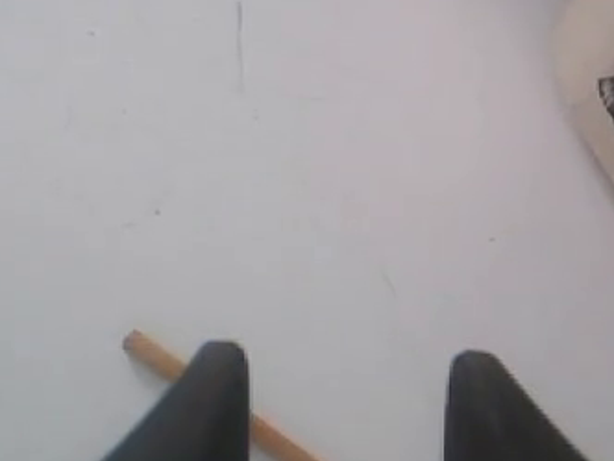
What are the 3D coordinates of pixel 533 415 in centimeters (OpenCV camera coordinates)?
(2.6, 2.1, 10.4)

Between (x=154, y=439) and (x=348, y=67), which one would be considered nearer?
(x=154, y=439)

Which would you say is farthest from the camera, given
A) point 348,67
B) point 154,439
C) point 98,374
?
point 348,67

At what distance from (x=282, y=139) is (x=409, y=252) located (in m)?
0.058

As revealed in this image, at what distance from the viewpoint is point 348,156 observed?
312 millimetres

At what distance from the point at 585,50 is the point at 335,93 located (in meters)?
0.087

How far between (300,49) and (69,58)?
0.255ft

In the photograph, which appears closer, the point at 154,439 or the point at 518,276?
the point at 154,439

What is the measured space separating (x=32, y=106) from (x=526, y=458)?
243 millimetres

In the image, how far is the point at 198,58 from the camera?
12.37 inches

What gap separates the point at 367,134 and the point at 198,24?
70 mm

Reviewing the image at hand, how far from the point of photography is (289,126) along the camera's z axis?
31.2cm

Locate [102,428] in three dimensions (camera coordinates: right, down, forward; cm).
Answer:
(-5.9, 5.7, 27.3)

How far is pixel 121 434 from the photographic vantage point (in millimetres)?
274

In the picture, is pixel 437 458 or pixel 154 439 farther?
pixel 437 458

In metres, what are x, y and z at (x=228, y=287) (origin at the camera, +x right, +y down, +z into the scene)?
(-0.025, 0.018, 0.292)

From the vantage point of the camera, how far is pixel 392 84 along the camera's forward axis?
0.323m

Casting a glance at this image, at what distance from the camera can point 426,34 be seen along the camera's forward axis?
0.331 metres

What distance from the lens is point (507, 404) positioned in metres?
0.105

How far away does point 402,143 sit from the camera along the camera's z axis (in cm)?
31.6

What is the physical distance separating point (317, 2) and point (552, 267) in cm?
12.6

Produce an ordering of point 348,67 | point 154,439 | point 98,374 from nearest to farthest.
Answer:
point 154,439
point 98,374
point 348,67

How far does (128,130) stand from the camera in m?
0.303
